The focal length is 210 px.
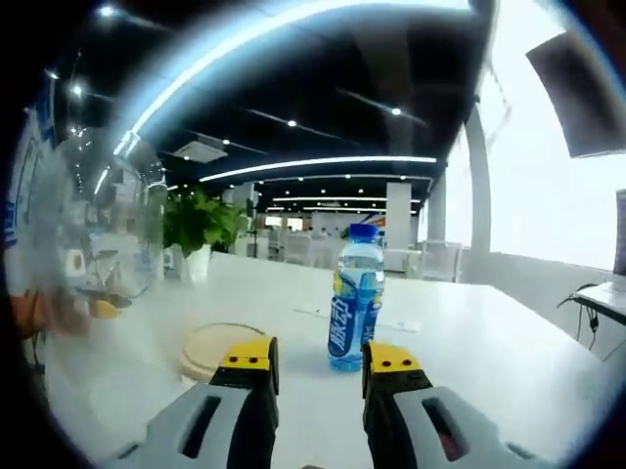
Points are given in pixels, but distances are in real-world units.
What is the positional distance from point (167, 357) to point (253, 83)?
9.723 ft

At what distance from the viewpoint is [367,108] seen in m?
2.55

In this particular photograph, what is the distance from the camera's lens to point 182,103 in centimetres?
210.0

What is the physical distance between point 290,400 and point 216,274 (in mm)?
697

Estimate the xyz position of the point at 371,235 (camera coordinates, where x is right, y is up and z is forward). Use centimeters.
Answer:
(6.4, 0.5, 25.8)

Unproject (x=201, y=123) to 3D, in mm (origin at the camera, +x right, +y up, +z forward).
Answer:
(-2082, 2023, 2729)

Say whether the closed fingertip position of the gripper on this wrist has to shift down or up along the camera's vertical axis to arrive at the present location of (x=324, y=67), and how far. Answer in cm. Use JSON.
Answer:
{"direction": "up", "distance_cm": 210.3}

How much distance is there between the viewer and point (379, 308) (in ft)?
0.83

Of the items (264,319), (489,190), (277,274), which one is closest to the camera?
(264,319)

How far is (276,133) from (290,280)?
331.5 centimetres

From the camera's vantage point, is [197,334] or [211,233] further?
[211,233]

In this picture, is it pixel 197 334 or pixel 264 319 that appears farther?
pixel 264 319

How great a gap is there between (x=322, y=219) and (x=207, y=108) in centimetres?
347.9

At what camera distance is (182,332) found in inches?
11.17

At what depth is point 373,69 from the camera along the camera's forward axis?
177.1 centimetres

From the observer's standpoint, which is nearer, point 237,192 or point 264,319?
point 264,319

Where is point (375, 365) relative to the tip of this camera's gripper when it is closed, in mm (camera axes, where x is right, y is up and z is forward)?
(12, 2, -54)

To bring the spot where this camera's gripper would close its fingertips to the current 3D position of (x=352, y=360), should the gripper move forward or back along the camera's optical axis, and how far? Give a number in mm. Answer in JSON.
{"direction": "forward", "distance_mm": 121}

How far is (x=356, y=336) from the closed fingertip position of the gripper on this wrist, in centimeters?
14.3

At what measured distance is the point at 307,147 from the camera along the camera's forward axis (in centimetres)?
376.6

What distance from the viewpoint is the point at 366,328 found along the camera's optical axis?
24.6cm

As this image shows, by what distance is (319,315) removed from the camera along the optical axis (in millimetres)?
464

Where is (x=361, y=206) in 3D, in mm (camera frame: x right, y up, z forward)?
(980, 794, 4860)

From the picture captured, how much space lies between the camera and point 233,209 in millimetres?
701

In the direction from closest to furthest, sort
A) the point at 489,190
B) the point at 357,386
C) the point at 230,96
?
the point at 357,386 < the point at 489,190 < the point at 230,96

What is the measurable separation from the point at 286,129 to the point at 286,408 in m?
3.71

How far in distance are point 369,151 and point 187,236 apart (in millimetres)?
3946
